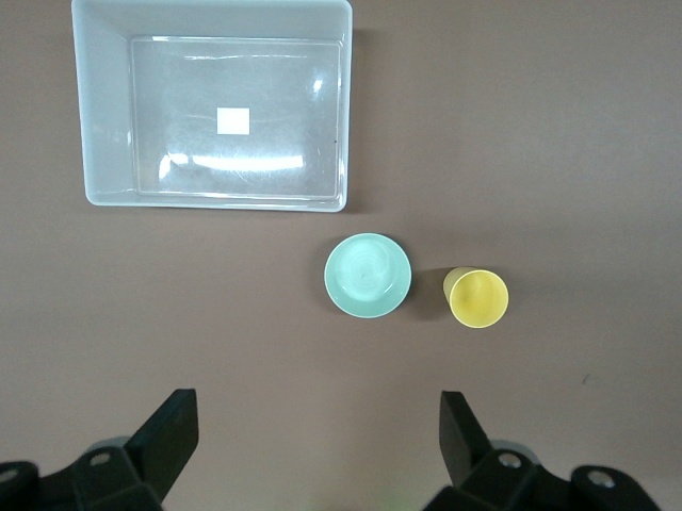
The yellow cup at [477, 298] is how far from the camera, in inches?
Depth: 22.9 inches.
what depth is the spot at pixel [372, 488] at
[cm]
About 66.8 centimeters.
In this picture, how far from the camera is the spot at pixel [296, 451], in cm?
Estimated at 66.0 centimeters.
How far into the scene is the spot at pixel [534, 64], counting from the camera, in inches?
The camera is 22.1 inches from the spot at pixel [534, 64].
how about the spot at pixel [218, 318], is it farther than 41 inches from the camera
No
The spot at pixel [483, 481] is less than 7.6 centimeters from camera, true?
No
